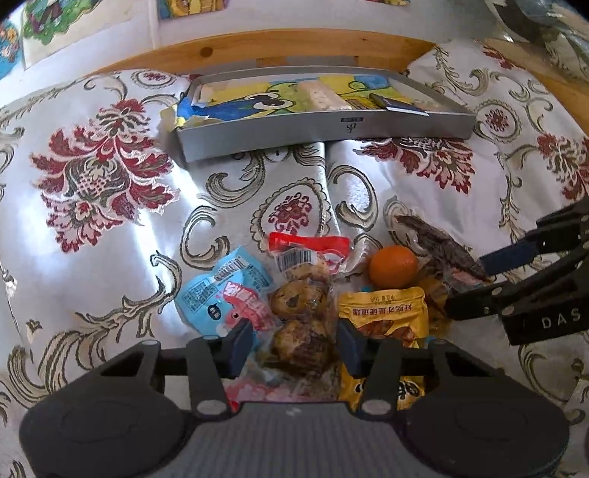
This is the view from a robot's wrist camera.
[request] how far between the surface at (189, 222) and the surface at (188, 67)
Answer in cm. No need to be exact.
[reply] 33 cm
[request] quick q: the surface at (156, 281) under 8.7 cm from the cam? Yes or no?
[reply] No
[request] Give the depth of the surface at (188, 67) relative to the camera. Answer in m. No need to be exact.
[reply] 0.39 m
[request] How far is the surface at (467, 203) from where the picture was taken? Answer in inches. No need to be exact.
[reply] 10 in
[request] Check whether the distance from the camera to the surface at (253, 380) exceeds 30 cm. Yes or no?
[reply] No
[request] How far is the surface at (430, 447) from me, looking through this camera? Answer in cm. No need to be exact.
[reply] 4 cm
